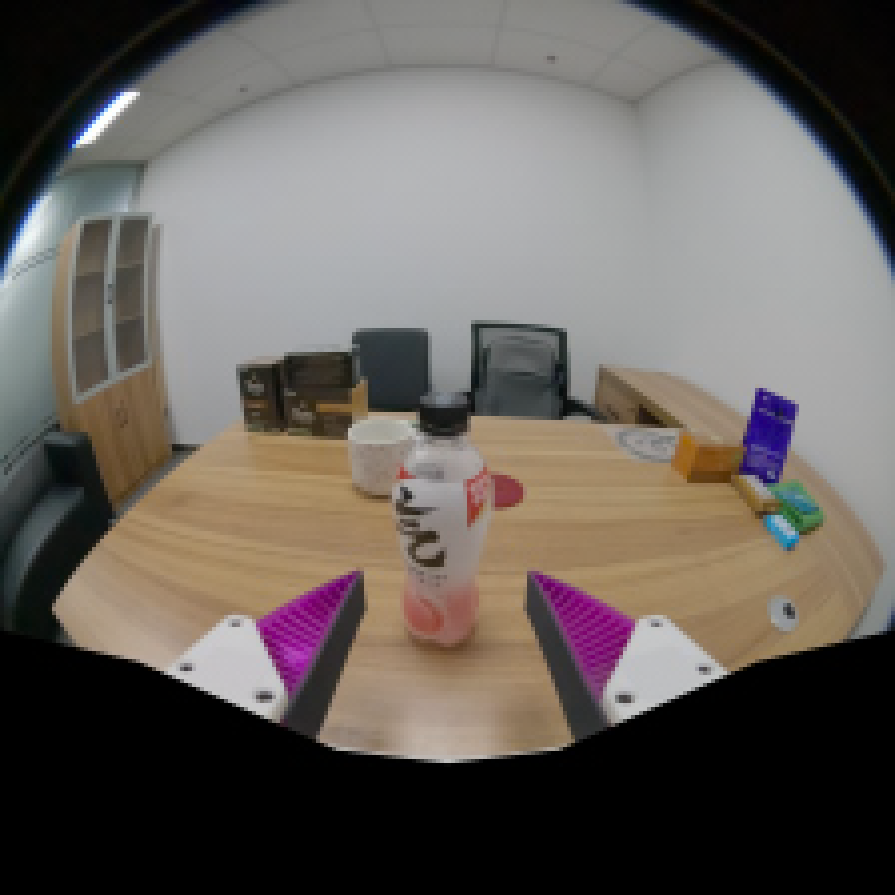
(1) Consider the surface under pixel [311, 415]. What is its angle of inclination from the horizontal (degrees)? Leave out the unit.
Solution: 90
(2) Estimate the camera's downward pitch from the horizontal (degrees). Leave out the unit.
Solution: 26
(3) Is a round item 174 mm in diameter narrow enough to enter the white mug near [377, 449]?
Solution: no
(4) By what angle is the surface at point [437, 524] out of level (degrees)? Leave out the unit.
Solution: 86
